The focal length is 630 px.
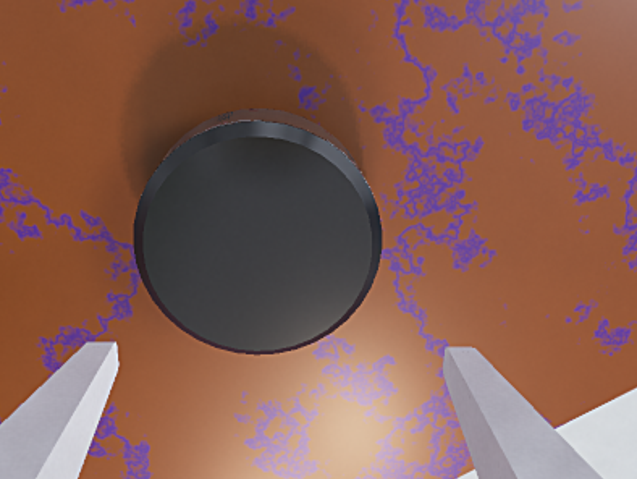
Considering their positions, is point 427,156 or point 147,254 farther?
point 427,156

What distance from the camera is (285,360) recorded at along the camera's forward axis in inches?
10.54

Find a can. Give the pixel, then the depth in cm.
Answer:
[257, 233], 21.0 cm

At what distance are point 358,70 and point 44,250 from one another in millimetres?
138

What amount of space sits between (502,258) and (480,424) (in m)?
0.16

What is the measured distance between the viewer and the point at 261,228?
8.26 inches

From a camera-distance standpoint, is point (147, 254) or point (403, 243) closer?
point (147, 254)

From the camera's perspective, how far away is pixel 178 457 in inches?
11.08

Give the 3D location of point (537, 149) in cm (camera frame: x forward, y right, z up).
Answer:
(24.4, 8.2, 3.4)

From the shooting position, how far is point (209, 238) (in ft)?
0.69

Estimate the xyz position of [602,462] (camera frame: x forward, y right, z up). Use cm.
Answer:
(128.4, 56.8, -44.6)

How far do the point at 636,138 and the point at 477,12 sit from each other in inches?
3.10

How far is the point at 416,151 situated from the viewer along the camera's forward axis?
0.24 m

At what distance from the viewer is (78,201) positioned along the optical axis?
0.781 ft

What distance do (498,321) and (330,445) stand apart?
0.09 m

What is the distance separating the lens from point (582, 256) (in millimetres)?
260

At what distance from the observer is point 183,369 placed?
0.27m
